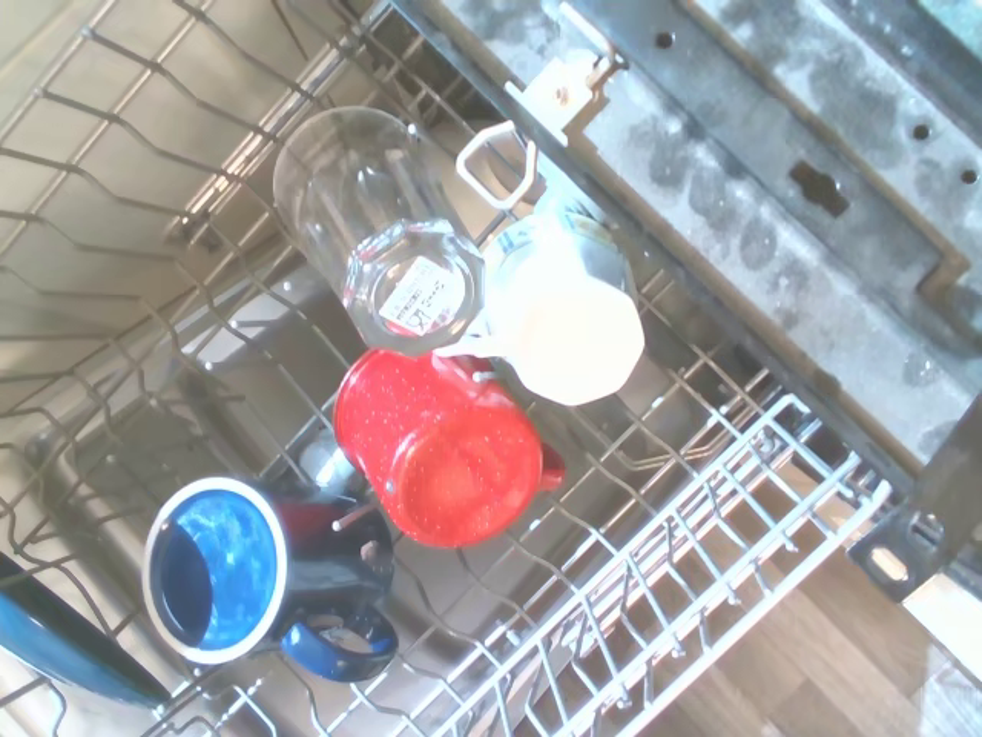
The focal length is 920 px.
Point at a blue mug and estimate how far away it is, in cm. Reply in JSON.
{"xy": [247, 571], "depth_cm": 43.3}
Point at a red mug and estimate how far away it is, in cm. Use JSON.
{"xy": [454, 461], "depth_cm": 42.3}
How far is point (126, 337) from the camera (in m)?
0.596
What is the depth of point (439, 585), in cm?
56.6
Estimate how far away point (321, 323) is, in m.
0.582
